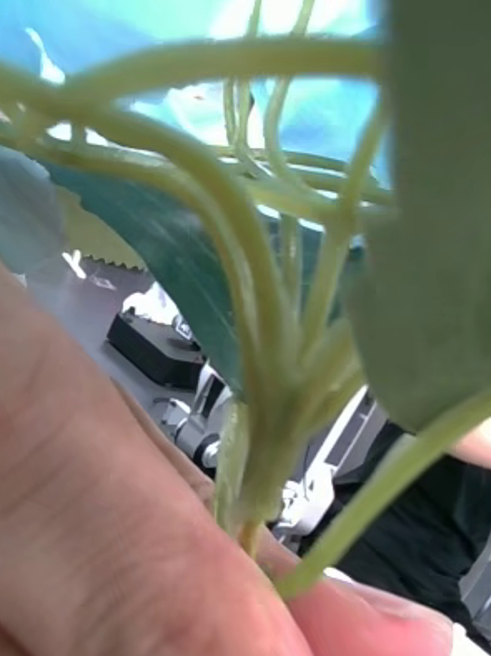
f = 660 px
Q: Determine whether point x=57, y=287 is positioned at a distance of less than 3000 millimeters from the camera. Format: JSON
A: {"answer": false}
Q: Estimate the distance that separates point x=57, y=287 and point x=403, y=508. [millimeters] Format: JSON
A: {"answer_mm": 3964}
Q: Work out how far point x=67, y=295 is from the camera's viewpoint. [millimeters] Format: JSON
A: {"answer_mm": 4813}
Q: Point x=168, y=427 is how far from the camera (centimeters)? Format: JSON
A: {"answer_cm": 285.2}
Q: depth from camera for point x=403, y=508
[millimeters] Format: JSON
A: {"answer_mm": 1399}
